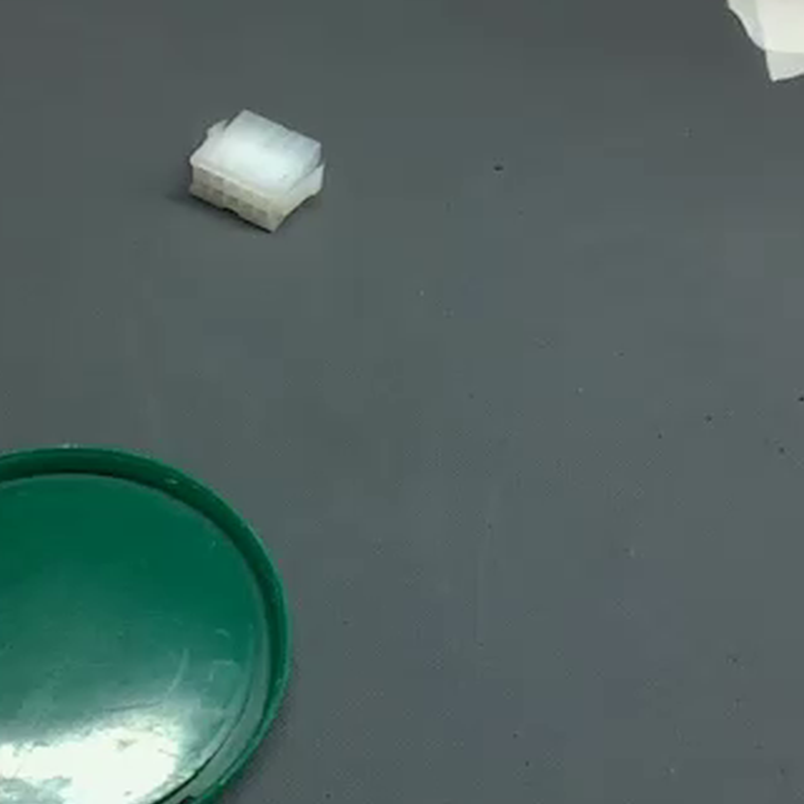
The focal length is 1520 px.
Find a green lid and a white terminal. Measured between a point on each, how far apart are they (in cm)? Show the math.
Green lid: at (51, 657), depth ≈ 28.6 cm
White terminal: at (256, 171), depth ≈ 36.8 cm
Difference in the image plane ≈ 10.9 cm
Depth difference = 36.8 - 28.6 = 8.2 cm
Straight-line distance = sqrt(difference in the image plane^2 + depth difference^2) = sqrt(10.9^2 + 8.2^2) = 13.6 cm
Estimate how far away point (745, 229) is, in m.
0.391
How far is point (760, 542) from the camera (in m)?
0.326
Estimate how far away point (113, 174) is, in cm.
37.8
